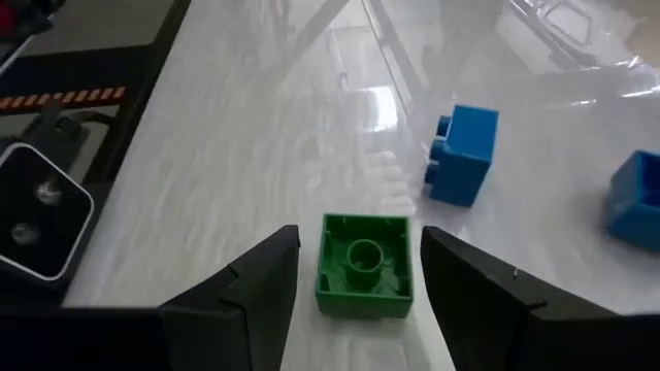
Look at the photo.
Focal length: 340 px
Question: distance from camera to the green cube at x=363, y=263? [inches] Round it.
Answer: The green cube at x=363, y=263 is at a depth of 5 in.

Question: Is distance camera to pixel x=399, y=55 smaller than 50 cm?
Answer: yes

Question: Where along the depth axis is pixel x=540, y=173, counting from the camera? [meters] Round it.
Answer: The distance between the lens and pixel x=540, y=173 is 0.17 m.

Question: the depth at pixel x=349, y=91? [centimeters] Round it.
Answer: Pixel x=349, y=91 sits 23 cm from the camera.

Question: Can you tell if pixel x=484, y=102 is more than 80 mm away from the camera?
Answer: yes

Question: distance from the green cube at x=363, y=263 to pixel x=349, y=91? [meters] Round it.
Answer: The distance from the green cube at x=363, y=263 to pixel x=349, y=91 is 0.14 m.

